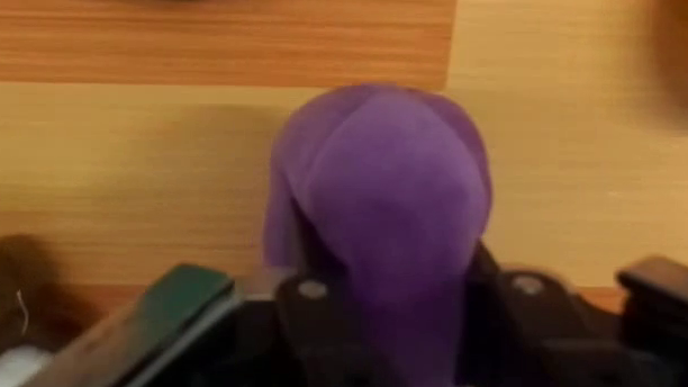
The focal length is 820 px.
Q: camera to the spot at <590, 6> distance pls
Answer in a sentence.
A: Along the camera's viewing axis, the spot at <590, 6> is 9.5 in out.
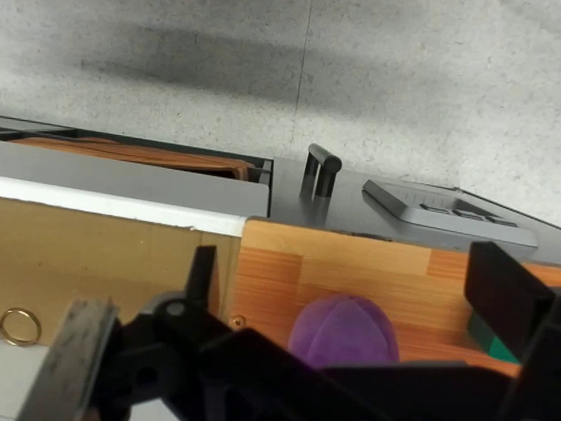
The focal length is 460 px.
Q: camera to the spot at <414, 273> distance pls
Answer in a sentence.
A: Along the camera's viewing axis, the spot at <414, 273> is 10.7 in out.
